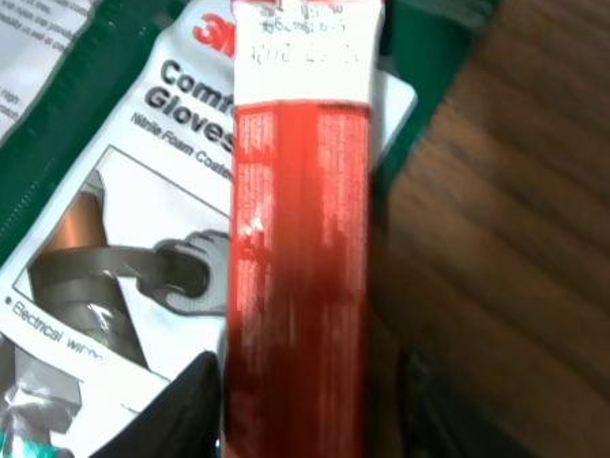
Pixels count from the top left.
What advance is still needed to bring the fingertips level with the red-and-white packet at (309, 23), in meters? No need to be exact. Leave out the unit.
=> 0.03
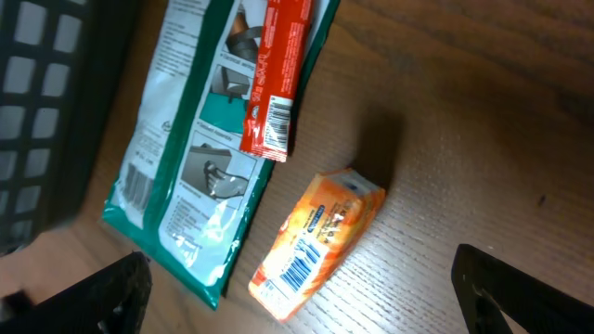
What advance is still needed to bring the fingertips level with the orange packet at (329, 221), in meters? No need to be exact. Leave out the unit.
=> 0.04
